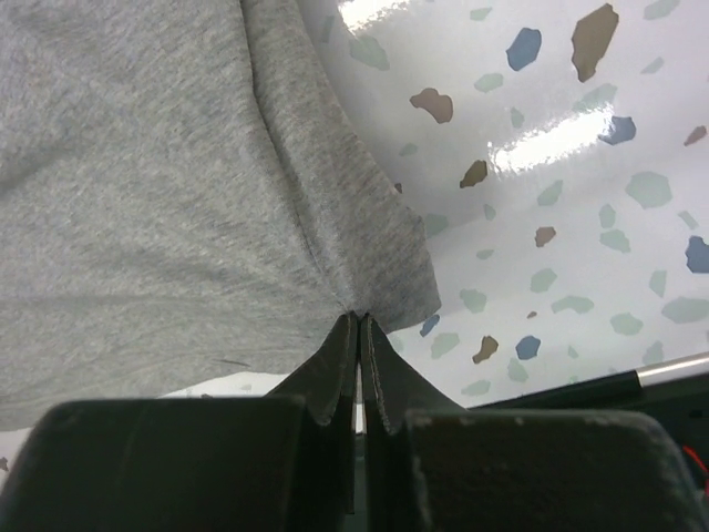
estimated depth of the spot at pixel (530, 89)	7.1 in
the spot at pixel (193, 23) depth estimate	7.0 in
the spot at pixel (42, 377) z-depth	11.4 in
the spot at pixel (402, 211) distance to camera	7.3 in
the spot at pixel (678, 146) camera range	7.1 in
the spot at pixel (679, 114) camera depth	6.9 in
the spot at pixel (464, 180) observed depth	7.9 in
